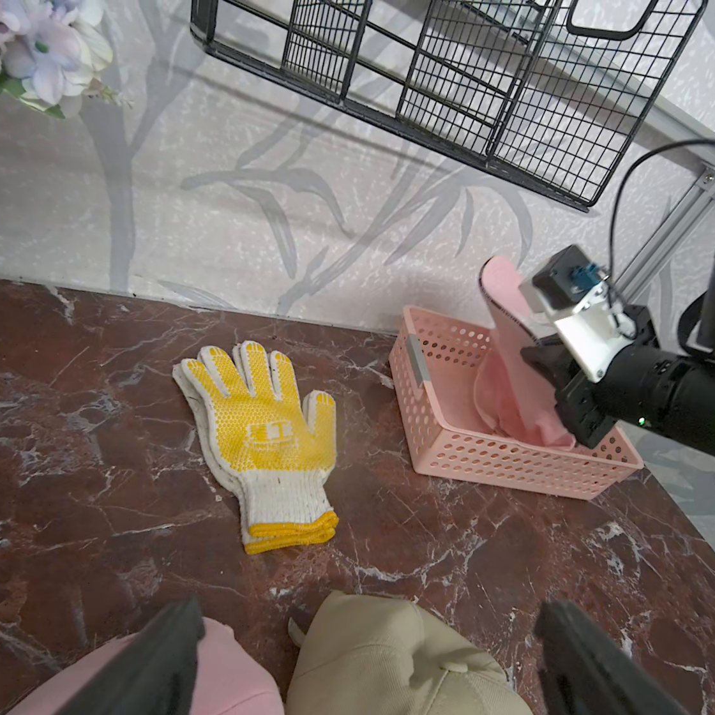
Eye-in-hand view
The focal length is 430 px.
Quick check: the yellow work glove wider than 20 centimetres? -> No.
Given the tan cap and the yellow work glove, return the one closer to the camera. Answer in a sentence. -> Looking at the tan cap and the yellow work glove, what sits nearer the lens is the tan cap.
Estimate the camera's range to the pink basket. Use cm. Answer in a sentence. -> The distance between the lens and the pink basket is 62.4 centimetres.
